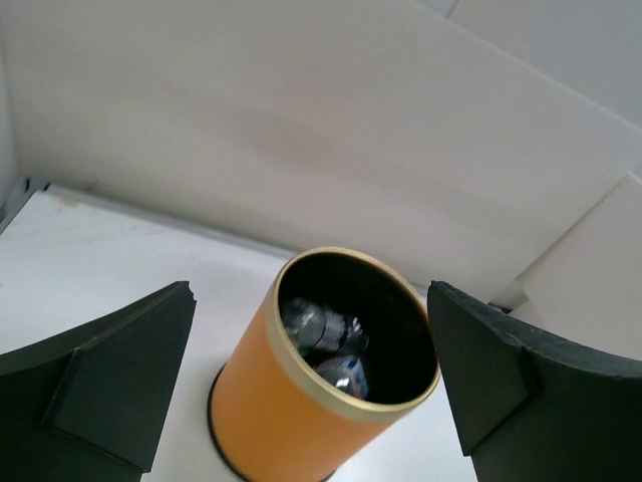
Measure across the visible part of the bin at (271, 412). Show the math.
True span ≈ 33.5 cm
Edge pixels: (215, 442), (410, 288)
Apparent span = √((410 − 215)² + (442 − 288)²) = 248 px
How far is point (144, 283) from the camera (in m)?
0.661
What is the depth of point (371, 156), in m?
0.767
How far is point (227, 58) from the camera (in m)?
0.631
